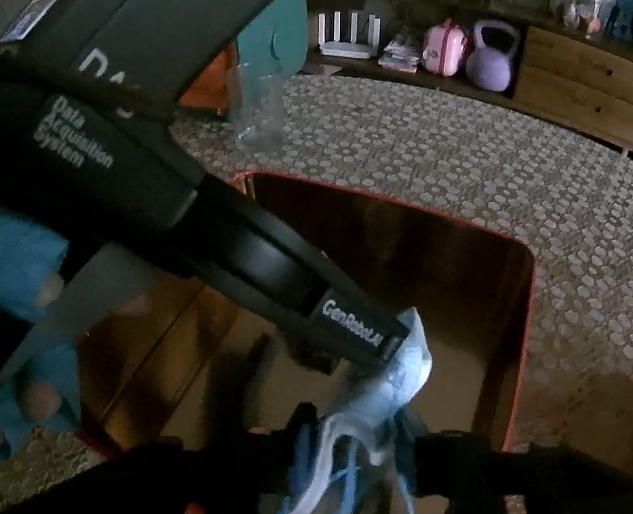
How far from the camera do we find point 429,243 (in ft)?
0.806

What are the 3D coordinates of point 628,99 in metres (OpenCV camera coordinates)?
(1.018, -0.577, 1.119)

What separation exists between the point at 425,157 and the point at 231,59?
8.51 inches

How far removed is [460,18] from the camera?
4.579 feet

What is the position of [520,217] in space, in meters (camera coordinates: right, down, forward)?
(0.170, -0.037, 0.337)

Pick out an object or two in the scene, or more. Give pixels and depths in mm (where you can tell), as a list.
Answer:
- mask (397, 382)
- box (520, 324): 186 mm

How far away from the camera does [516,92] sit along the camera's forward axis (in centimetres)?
134.2

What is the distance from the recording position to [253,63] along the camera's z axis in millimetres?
413

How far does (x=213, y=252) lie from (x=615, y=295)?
0.301 metres

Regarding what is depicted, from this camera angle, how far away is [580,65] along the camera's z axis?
1152 millimetres

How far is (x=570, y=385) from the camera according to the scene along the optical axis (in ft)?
0.716

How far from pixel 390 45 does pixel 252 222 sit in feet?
5.510

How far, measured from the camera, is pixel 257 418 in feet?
0.718

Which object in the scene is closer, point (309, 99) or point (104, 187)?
point (104, 187)

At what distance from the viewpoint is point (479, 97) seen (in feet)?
4.737

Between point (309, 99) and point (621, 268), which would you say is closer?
point (621, 268)

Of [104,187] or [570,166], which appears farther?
[570,166]

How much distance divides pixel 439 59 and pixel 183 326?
4.932 feet
